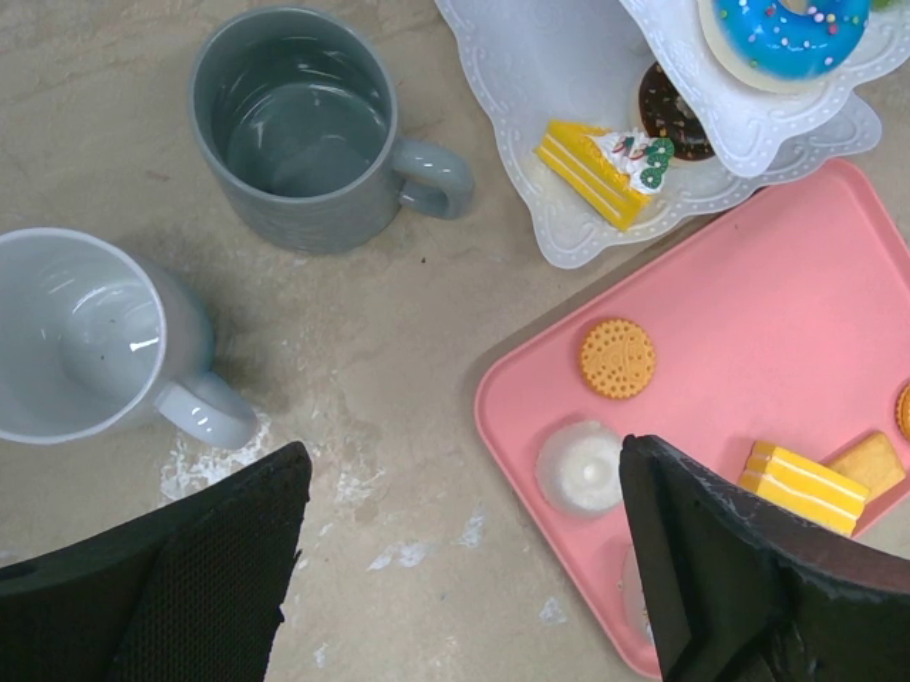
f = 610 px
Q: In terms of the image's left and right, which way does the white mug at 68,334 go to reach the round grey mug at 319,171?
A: right
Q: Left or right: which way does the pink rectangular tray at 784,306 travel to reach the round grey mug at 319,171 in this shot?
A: left
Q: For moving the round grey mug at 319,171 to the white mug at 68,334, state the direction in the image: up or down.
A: down
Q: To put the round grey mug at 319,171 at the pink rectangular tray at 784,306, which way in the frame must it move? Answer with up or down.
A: down
